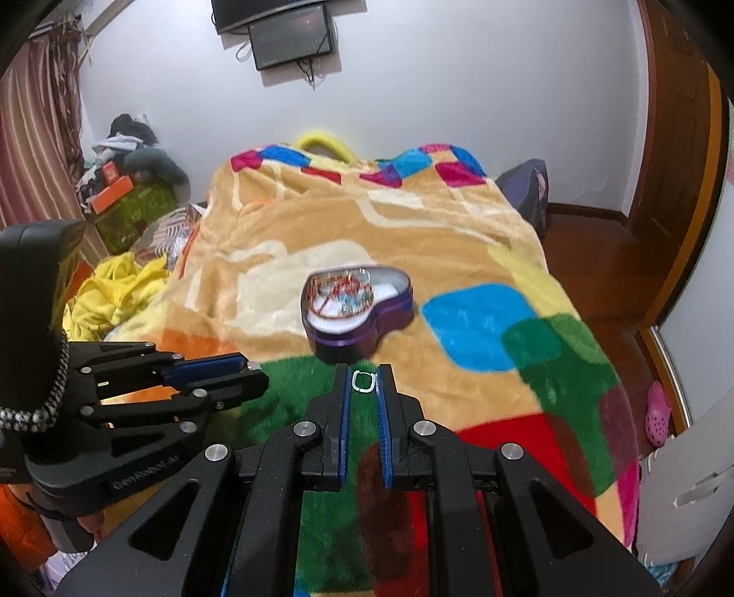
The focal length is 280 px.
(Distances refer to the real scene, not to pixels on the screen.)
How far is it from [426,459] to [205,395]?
0.329ft

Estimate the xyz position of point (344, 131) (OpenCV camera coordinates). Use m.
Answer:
(-0.070, -0.879, 1.254)

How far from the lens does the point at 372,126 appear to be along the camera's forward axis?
4.006 feet

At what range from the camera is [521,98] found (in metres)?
0.968

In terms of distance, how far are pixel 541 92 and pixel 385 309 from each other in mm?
1580

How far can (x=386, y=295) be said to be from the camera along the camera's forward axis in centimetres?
22.7

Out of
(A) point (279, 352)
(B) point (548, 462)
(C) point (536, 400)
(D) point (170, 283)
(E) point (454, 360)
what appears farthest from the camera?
(D) point (170, 283)

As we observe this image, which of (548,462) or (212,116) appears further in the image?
(212,116)

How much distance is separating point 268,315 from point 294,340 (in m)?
0.056

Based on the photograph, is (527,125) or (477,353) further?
(527,125)

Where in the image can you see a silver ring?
(363, 381)

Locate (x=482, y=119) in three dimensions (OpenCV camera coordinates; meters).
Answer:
(0.626, -0.930, 1.107)

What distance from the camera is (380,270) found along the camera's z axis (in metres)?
0.262

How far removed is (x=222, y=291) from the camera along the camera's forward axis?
31.6cm

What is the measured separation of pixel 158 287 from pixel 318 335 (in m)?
0.520

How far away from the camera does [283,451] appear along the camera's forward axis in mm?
67

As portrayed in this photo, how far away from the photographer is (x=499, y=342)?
0.206 meters

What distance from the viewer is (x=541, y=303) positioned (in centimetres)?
23.5
